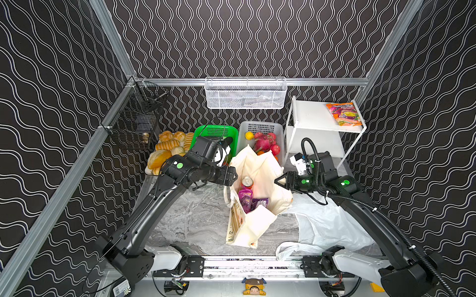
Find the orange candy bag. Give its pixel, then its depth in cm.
(344, 114), 81.1 cm
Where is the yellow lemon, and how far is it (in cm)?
(249, 135), 117.6 cm
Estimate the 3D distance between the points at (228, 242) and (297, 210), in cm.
35.6
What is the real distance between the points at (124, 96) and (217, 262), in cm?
84.4
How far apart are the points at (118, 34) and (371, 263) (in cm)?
124.3
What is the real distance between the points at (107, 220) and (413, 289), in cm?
98.6
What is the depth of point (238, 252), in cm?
80.4
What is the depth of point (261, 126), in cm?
117.9
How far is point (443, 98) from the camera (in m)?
0.596
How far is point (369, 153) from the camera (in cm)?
95.6
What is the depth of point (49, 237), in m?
0.532
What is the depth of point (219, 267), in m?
0.773
